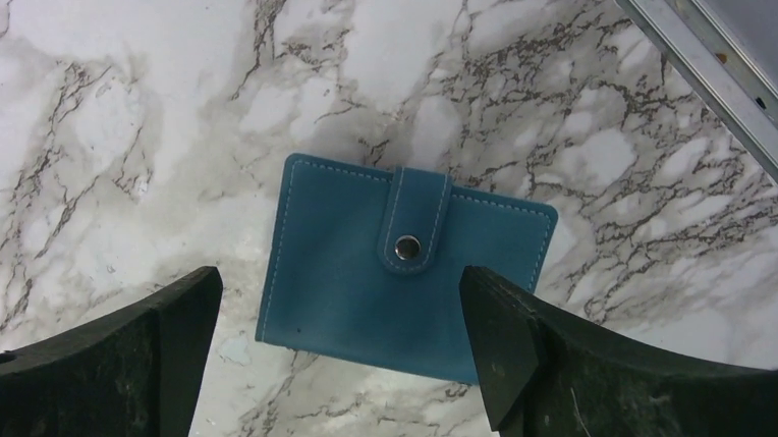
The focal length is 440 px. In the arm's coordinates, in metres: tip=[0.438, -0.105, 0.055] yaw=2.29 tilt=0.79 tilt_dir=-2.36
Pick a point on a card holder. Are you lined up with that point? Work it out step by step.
Card holder: pixel (384, 232)
Where the gripper would land if lowered straight down: (346, 263)
Error right in the picture ~ 0.013 m
Error up in the picture ~ 0.012 m
Picture right, in the arm's axes = (cos(yaw), sin(yaw)) = (cos(2.29), sin(2.29)) = (-0.659, 0.752)
Picture up, in the arm's axes = (-sin(yaw), cos(yaw)) = (-0.752, -0.659)
Move = error right * picture right + error up * picture up = 0.013 * (-0.659, 0.752) + 0.012 * (-0.752, -0.659) = (-0.018, 0.002) m
Target = tip + move = (0.438, -0.105) + (-0.018, 0.002) = (0.420, -0.103) m
Length of the move = sqrt((-0.018)**2 + 0.002**2) = 0.018 m
Lined up (within 0.02 m)? 0.018 < 0.02, so yes
